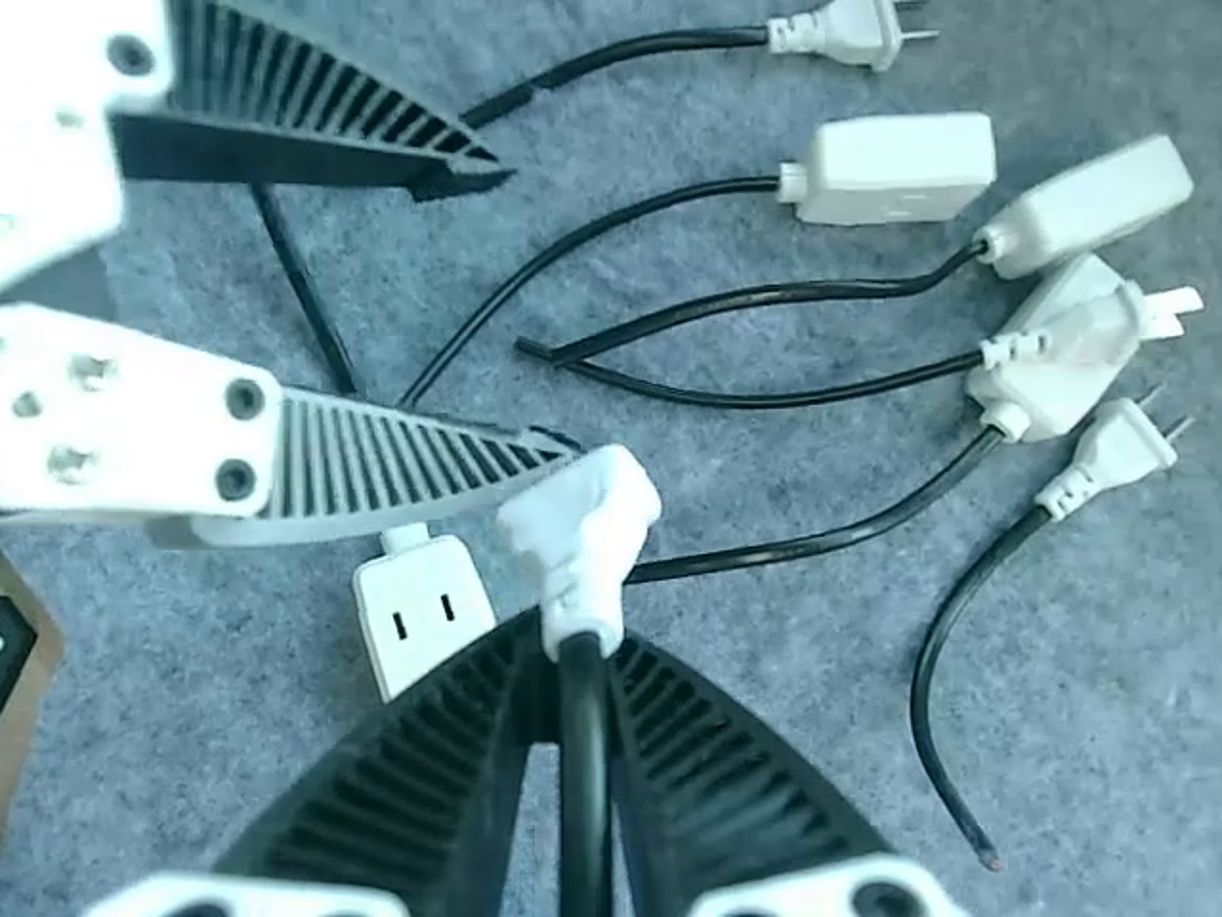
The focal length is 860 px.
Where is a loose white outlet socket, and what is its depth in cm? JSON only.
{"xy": [424, 616], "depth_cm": 20.5}
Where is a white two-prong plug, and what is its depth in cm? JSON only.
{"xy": [579, 532], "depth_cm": 11.9}
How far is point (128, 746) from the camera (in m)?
0.21
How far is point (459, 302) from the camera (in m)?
0.23
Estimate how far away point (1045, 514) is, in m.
0.24
